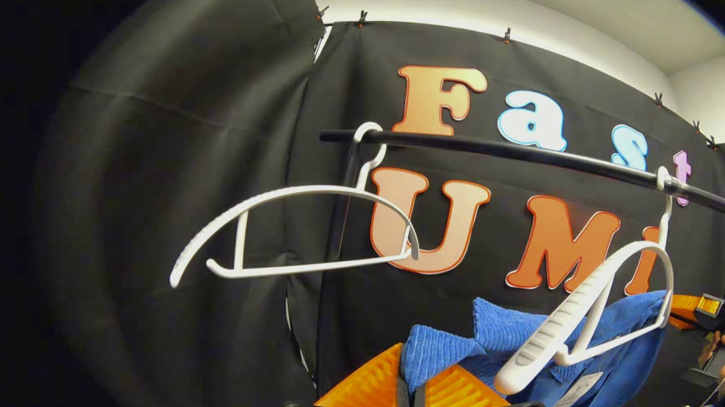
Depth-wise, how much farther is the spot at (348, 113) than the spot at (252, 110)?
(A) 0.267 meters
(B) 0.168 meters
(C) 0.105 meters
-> (B)
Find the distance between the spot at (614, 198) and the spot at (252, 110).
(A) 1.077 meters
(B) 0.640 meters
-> (A)
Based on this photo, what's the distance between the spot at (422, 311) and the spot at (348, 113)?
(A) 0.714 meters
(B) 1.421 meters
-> (A)
